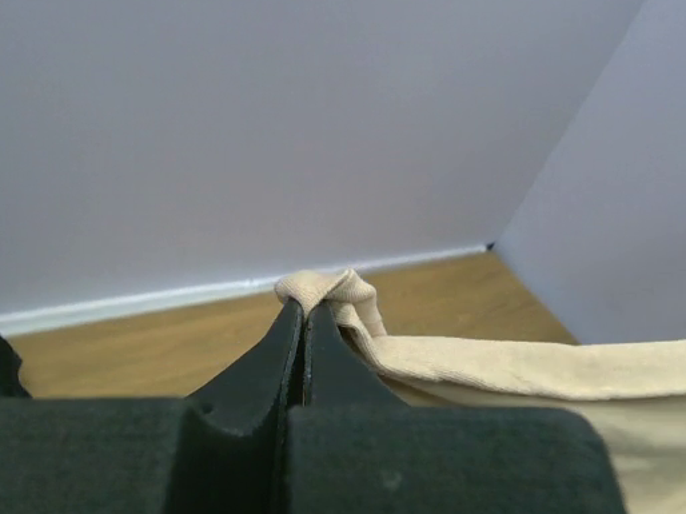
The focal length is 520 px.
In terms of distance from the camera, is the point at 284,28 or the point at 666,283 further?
the point at 666,283

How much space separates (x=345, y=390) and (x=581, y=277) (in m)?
0.994

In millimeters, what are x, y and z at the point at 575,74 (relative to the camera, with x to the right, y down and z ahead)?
(382, -301, 855)

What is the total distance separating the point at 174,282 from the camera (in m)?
0.749

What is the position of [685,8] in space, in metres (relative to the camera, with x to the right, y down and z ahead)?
(0.509, -0.370, 0.773)

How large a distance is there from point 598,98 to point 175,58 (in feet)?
2.372

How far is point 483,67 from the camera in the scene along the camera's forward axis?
2.434ft

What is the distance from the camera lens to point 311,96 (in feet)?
2.094

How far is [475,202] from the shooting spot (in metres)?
0.980

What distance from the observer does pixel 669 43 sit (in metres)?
0.797

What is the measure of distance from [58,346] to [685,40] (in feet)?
3.214

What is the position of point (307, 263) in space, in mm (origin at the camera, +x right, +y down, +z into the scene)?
(-59, 11, 868)

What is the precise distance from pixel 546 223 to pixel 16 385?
0.902 m

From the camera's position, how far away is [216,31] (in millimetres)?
524

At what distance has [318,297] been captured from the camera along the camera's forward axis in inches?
5.46

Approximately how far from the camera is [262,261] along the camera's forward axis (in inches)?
31.85

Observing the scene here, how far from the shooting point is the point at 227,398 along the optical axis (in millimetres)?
78

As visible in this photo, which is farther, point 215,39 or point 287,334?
point 215,39

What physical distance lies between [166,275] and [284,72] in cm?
33.0

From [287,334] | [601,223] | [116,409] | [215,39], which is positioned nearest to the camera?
[116,409]

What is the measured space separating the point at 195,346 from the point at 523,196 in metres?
0.703

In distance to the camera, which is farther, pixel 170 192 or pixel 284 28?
pixel 170 192

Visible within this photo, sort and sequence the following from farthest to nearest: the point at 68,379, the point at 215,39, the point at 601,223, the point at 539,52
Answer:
the point at 601,223, the point at 539,52, the point at 68,379, the point at 215,39
